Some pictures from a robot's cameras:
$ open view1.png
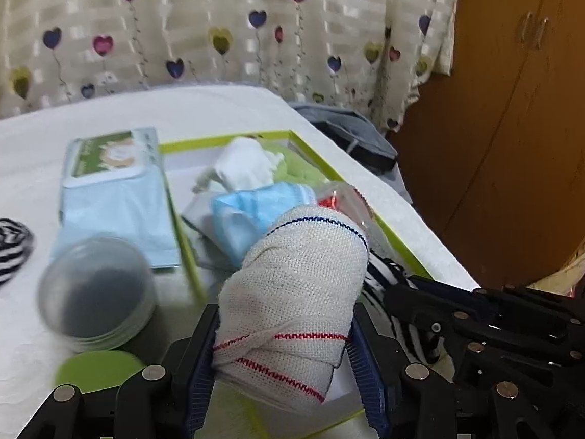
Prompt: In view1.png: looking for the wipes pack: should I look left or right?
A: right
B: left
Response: B

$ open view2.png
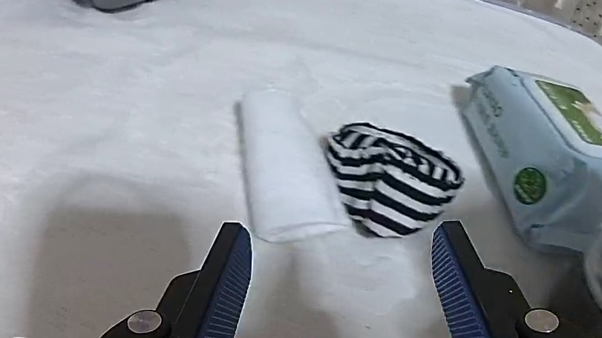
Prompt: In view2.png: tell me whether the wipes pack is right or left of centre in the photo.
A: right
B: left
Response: A

